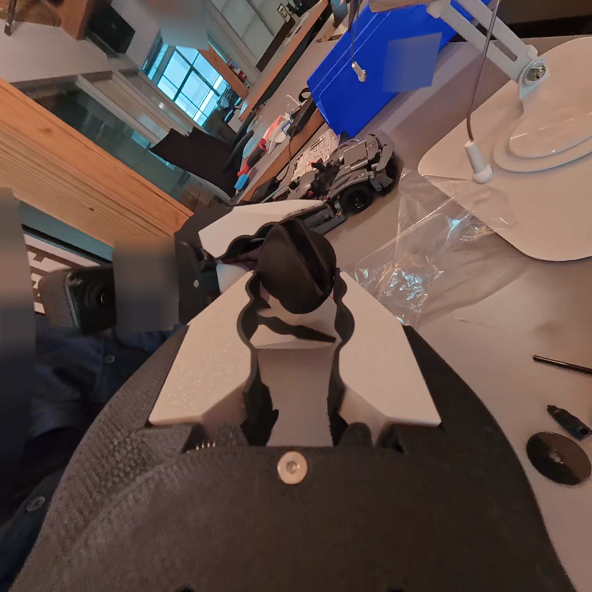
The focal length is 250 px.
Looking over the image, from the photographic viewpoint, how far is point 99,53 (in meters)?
3.865

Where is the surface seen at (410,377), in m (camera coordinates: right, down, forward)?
(0.033, 0.024, 0.073)

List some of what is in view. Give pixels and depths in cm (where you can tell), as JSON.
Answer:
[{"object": "black rubber tyre", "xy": [298, 265], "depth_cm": 13.0}, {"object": "black disc", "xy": [557, 461], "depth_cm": 13.3}, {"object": "blue bin", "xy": [368, 80]}, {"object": "built grey car", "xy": [349, 176], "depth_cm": 33.9}]

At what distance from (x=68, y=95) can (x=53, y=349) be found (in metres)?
4.832

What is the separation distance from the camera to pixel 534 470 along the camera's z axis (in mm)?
139

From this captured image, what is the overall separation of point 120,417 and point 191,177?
5510 millimetres

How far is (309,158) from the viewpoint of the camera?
0.626 m

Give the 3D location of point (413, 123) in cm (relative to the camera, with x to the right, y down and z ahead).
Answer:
(17.8, -26.1, 37.6)

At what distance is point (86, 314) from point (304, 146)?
0.713 meters

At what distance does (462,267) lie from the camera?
22.1 centimetres

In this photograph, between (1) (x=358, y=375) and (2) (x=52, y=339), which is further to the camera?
(2) (x=52, y=339)

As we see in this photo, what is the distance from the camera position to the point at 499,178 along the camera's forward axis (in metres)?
0.231

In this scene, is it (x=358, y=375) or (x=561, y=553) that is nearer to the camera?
(x=358, y=375)

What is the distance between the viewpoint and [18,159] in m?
0.575

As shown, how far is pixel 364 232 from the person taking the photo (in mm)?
340

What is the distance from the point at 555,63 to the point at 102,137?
5215 millimetres

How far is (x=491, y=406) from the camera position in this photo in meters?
0.164

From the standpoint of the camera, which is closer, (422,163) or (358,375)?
(358,375)
